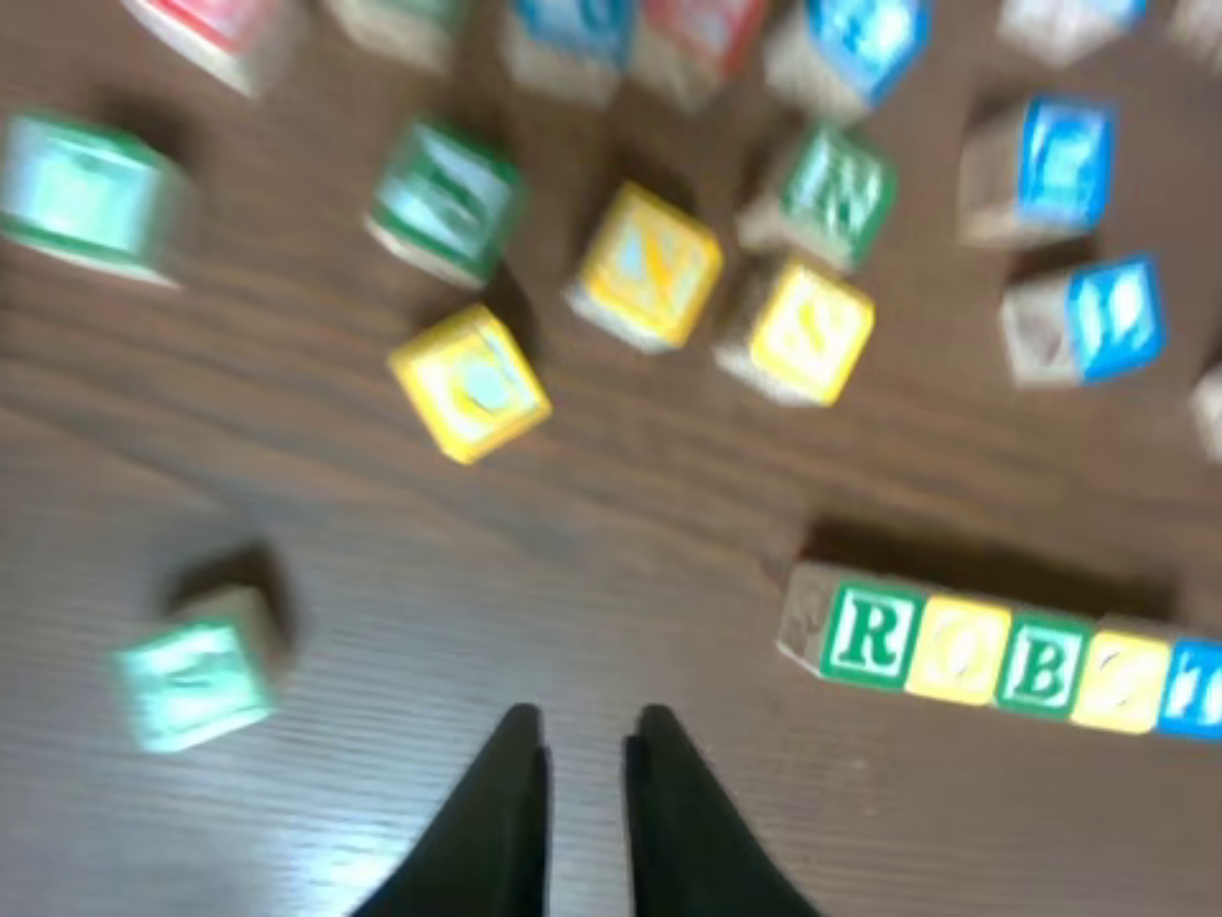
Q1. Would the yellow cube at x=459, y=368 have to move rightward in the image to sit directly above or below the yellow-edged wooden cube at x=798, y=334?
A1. yes

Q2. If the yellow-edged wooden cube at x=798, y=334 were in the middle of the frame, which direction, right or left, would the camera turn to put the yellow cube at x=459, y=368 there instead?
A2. left

